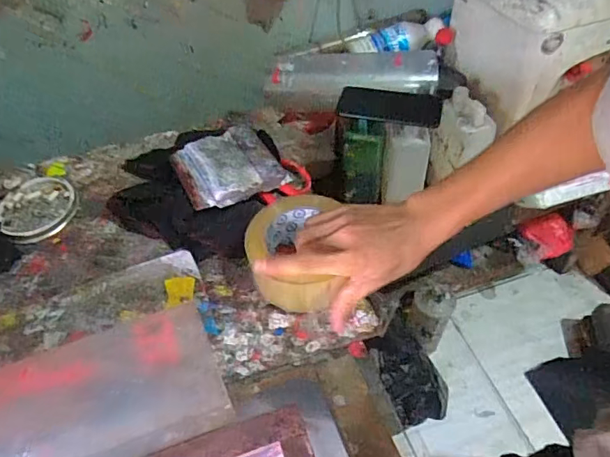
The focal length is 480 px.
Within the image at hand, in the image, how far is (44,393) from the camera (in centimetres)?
38.0

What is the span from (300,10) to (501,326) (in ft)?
2.84

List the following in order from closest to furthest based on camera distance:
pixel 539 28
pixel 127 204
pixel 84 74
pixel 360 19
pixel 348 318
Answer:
pixel 348 318, pixel 127 204, pixel 539 28, pixel 84 74, pixel 360 19

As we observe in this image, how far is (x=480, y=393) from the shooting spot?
1074mm

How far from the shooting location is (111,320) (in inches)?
19.36

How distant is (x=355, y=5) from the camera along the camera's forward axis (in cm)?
112.6

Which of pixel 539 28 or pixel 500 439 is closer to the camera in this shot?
pixel 539 28

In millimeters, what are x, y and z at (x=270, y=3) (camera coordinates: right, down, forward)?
(-68, -437, 937)

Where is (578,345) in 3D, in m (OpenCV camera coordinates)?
(0.617, 0.264, 1.123)

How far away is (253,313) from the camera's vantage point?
489 millimetres

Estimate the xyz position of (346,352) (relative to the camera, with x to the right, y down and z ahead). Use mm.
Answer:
(39, 118, 462)

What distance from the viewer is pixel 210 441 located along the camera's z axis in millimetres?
375

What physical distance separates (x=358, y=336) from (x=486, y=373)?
759 millimetres

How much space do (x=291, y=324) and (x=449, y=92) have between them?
1.850ft

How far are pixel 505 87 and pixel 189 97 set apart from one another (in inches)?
24.42

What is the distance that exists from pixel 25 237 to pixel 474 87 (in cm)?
74.4

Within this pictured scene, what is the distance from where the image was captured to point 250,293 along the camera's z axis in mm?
502

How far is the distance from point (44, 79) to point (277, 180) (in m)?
0.60

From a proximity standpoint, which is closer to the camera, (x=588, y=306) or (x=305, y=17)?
(x=305, y=17)

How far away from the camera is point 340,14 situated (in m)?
1.12

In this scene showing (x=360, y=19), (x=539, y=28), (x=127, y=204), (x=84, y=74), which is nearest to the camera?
(x=127, y=204)

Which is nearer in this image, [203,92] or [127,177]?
[127,177]

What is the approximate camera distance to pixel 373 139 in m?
0.80
